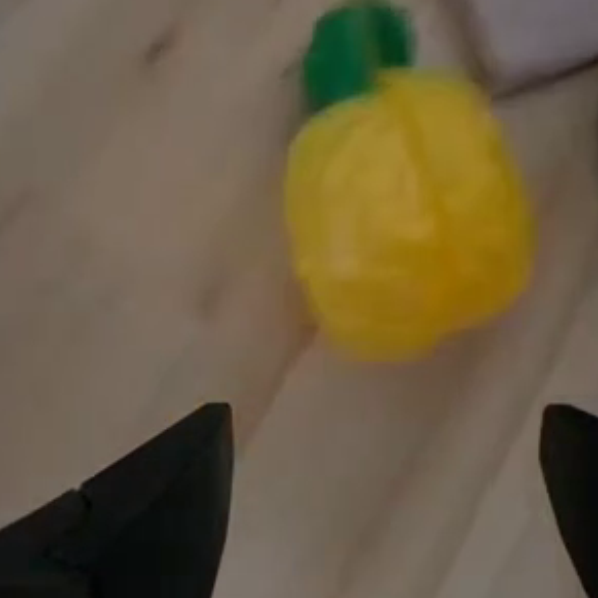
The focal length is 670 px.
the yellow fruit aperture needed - 0.043 m.
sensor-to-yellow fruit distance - 0.116 m.
